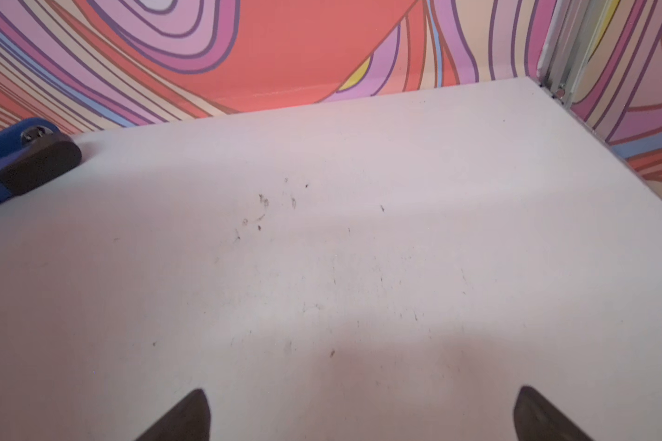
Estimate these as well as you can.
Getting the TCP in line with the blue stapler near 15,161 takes 32.9cm to the left and 0.9cm up.
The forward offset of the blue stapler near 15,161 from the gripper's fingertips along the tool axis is 22.1cm.
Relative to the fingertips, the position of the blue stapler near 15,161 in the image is higher.
